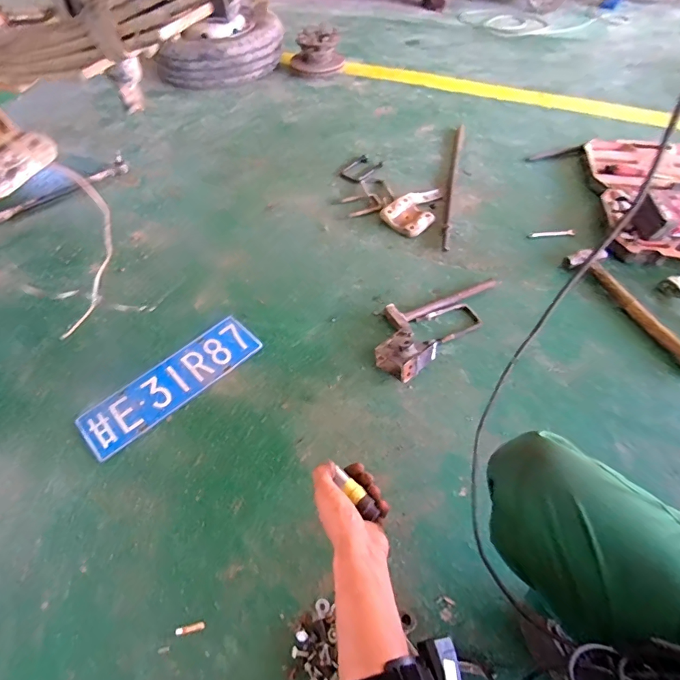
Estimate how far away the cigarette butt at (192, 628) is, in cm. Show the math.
Edge pixels: (174, 633), (205, 625)
Real size: about 5.5 cm
Size in pixels = sqrt((205 - 174)^2 + (633 - 625)^2) = 32 px
Focal length: about 420 px
Distance = focal length * real size / size in pixels = 420 * 5.5 / 32 = 72.2 cm
